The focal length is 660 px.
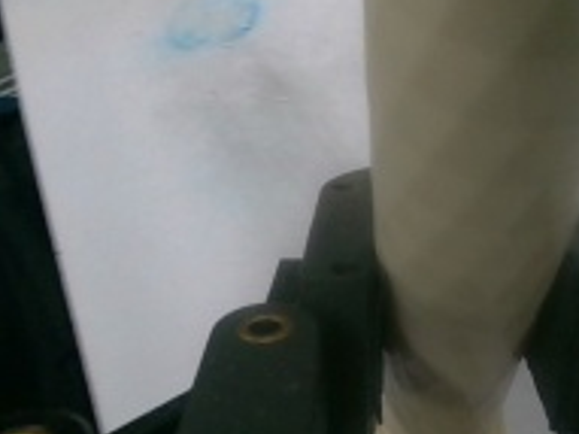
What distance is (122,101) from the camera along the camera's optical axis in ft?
1.092

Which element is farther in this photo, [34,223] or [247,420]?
[34,223]

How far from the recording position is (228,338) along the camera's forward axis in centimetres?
7.2

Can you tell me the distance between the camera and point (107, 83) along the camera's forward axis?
0.343 m

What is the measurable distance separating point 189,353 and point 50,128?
0.147 metres

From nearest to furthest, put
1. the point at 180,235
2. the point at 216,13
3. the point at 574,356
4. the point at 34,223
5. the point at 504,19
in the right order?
the point at 504,19
the point at 574,356
the point at 180,235
the point at 216,13
the point at 34,223

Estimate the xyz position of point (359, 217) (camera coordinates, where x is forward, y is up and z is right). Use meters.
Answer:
(0.093, 0.000, 0.010)

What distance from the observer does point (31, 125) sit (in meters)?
0.341

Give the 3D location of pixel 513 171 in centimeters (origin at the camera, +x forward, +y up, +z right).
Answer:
(6.3, 0.5, 2.2)

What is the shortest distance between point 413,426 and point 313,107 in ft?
0.667

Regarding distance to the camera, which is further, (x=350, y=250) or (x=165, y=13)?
(x=165, y=13)

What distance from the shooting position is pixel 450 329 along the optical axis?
0.084 meters

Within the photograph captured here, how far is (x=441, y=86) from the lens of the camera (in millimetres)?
58

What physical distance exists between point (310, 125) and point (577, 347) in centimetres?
22.4

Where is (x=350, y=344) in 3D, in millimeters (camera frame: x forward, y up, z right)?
(79, -15, 8)

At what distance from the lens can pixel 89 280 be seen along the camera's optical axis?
283mm

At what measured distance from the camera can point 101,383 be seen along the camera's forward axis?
0.257m

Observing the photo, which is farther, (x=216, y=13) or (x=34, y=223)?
(x=34, y=223)

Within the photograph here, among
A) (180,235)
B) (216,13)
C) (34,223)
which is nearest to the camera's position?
(180,235)

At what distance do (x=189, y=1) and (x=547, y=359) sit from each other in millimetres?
317

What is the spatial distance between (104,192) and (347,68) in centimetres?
12.1

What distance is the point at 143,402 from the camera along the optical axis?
24.7 cm

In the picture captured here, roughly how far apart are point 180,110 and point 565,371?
264 millimetres
